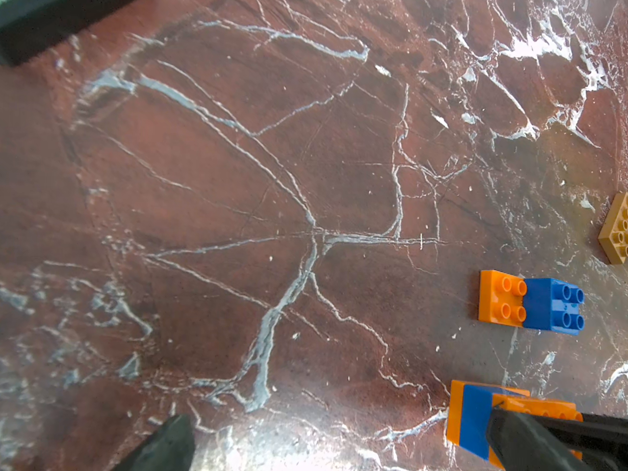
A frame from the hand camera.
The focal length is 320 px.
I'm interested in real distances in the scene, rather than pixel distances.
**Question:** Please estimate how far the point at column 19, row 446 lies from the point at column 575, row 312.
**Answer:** 11.2 inches

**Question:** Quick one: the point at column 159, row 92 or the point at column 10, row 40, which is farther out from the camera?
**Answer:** the point at column 159, row 92

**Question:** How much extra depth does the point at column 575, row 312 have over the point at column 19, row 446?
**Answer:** 3.3 inches

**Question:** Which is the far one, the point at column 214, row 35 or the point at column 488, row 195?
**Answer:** the point at column 488, row 195

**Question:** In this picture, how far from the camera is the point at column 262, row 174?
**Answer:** 6.2 inches

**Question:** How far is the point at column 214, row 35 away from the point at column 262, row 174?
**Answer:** 2.5 inches

